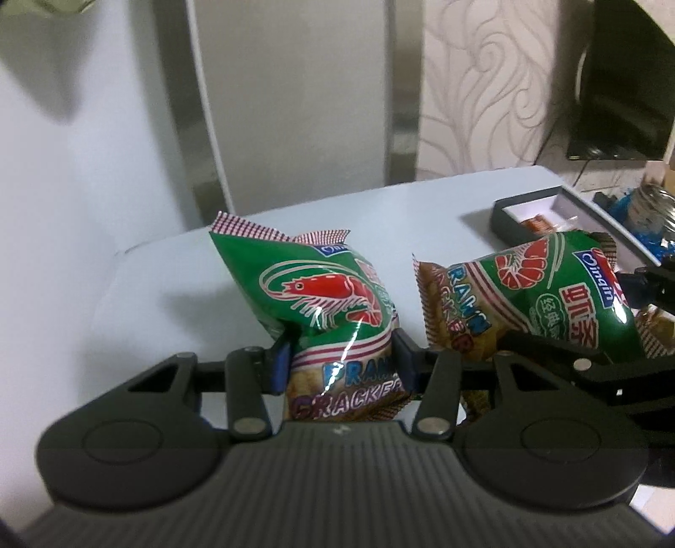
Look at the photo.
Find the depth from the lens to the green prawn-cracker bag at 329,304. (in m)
I'd say 0.123 m.
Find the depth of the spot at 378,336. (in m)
I'd say 0.122 m.
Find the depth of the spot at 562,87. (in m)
I'd say 0.542 m.
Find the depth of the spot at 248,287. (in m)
I'd say 0.131 m.
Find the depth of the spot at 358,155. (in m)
I'd say 0.494 m.
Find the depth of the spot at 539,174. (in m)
I'd say 0.507 m.
